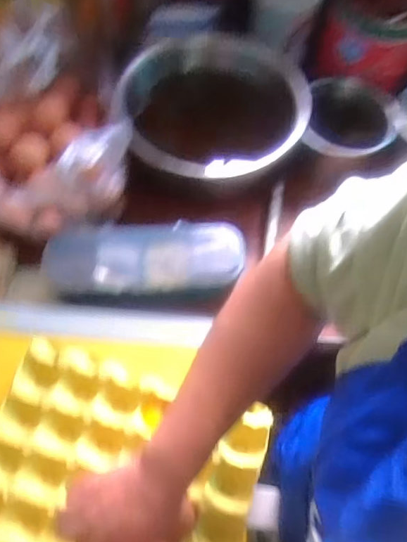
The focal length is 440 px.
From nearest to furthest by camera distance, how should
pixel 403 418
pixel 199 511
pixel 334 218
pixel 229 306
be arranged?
1. pixel 403 418
2. pixel 334 218
3. pixel 229 306
4. pixel 199 511

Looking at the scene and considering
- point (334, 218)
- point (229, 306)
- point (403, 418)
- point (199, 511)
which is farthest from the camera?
point (199, 511)

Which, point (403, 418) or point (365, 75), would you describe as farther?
point (365, 75)

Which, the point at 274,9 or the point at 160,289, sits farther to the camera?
the point at 274,9

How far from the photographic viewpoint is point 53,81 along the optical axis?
65.1 centimetres

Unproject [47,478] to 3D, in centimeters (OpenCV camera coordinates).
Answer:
(-16.6, 22.1, 42.3)

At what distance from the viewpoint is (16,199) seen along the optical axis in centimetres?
56.5

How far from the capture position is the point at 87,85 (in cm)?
82.1

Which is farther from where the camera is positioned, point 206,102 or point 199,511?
point 206,102

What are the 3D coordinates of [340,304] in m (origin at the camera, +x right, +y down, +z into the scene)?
(0.096, 0.027, 0.324)

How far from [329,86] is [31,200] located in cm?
50.4

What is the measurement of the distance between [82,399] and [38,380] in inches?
2.14

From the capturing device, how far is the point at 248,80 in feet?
2.637

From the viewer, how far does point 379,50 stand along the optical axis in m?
0.747

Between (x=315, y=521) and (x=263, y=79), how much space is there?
2.316 feet

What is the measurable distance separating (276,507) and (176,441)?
21.5cm

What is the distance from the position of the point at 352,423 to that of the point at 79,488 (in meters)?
0.254

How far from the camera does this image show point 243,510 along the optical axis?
1.423ft

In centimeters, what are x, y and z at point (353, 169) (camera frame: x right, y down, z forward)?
(21.8, -14.0, 72.6)

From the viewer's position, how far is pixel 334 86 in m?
0.791

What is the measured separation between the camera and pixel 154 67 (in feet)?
2.522

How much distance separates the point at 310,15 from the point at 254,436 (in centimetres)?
61.4

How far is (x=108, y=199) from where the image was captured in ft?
2.145
